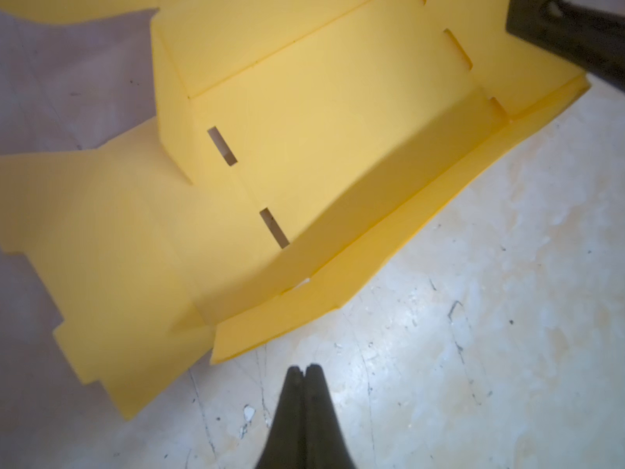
[request] What's the distance from my viewpoint to the bare table at (493, 325)? A rough figure will do.
[reply] 16 cm
[request] How far off is point (86, 448) from whoever took this picture? A rough figure will do.
[reply] 12 cm
[request] Give me the direct distance from point (572, 296) to the bare table at (493, 325). A rough figure will do.
[reply] 6 cm
[request] For point (179, 220) and point (572, 296), which is farther from the camera?
[reply] point (572, 296)
[request] Tell me how far into the scene point (345, 196) sits, measured from the camera. A rough figure will do.
[reply] 14 cm
[request] How much farther than point (256, 447) is point (526, 300) from the camera? A rough figure will do.
[reply] 3 cm
